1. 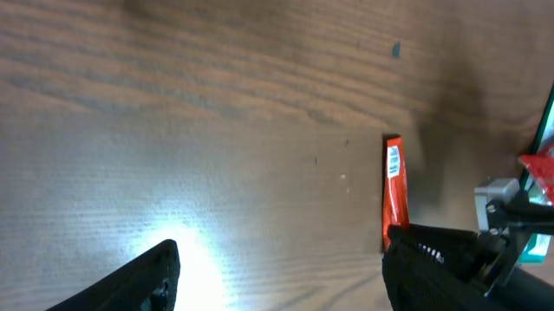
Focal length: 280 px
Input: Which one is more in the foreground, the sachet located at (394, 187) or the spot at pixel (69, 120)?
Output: the spot at pixel (69, 120)
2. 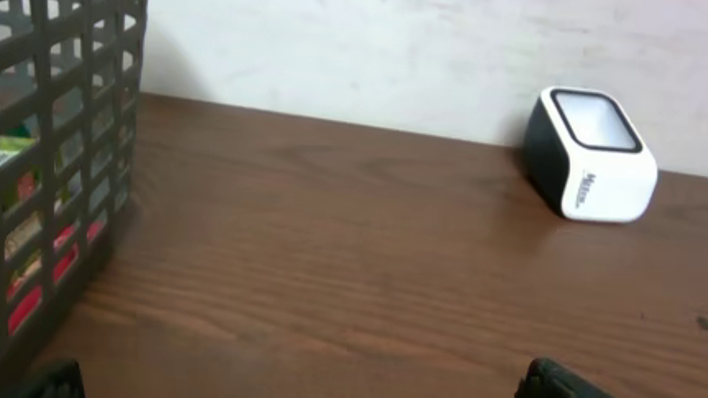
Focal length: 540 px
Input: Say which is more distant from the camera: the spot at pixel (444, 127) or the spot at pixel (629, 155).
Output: Farther: the spot at pixel (444, 127)
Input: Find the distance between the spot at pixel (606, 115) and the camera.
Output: 21 inches from the camera.
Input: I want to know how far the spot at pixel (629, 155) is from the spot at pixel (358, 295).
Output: They're about 12 inches apart.
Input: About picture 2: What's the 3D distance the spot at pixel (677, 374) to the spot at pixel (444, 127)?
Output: 14 inches
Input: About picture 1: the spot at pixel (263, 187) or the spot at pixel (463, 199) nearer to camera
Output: Pretty sure it's the spot at pixel (263, 187).
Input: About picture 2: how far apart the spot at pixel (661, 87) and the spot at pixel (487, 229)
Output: 12 inches or so.
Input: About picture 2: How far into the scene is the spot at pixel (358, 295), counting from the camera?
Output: 14 inches.
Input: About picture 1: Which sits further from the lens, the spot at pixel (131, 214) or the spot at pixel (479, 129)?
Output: The spot at pixel (479, 129), it's more distant.
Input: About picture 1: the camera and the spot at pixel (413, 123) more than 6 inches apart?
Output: yes
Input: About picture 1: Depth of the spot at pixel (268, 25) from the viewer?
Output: Its depth is about 9 inches.
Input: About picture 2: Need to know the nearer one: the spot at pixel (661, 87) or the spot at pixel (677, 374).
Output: The spot at pixel (677, 374), it seems.
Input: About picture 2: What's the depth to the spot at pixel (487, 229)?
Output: 19 inches.
